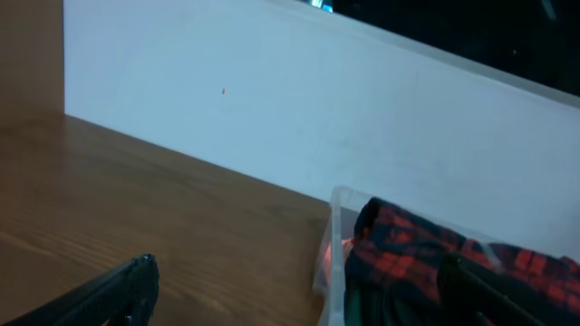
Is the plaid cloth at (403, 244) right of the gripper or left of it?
Right
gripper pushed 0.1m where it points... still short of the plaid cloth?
Yes
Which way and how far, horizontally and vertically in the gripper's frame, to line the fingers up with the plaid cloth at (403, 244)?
Right 0.124m, down 0.151m
